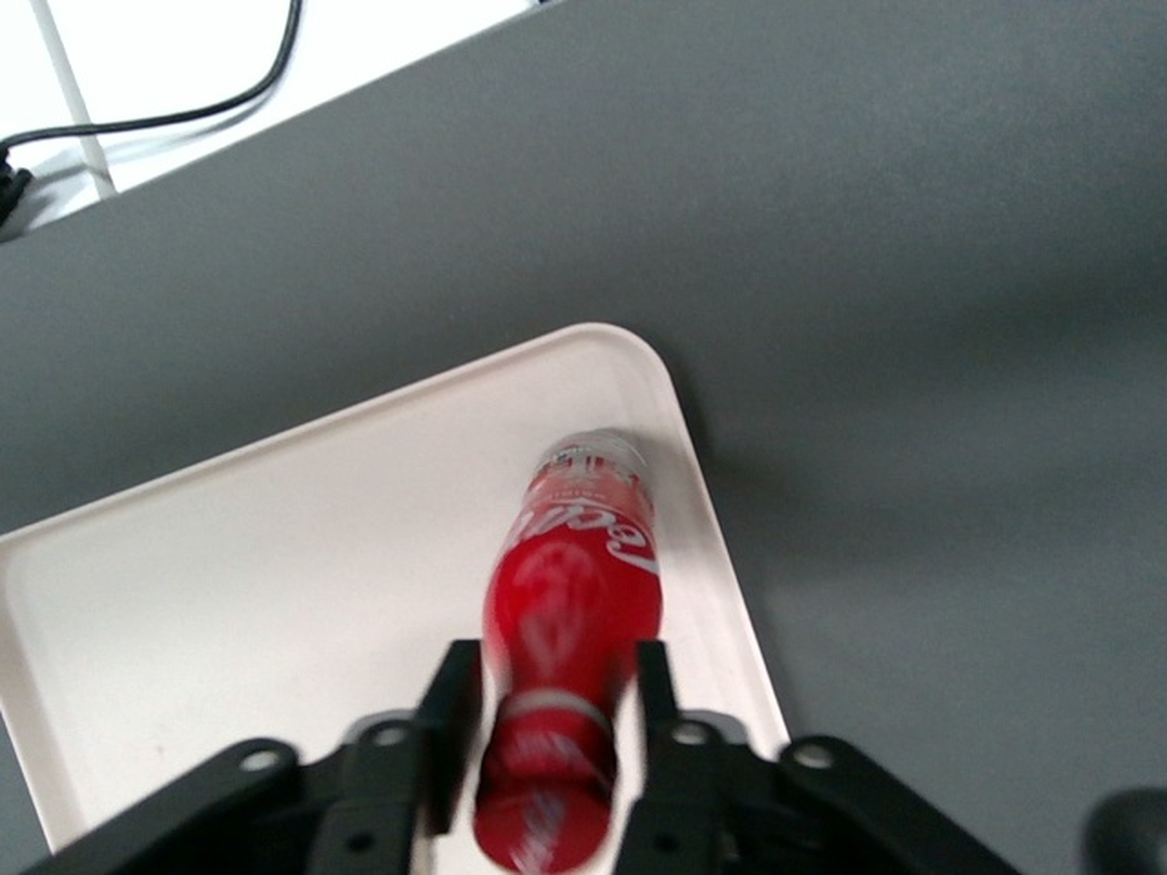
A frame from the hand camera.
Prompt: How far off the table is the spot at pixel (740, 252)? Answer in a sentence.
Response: Relative to the table, the height of the spot at pixel (740, 252) is 0.0 centimetres.

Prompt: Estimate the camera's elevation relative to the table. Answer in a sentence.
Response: The camera is 29.8 centimetres above the table.

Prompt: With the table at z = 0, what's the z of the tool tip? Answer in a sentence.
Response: The tool tip's height over the table is 15.1 centimetres.

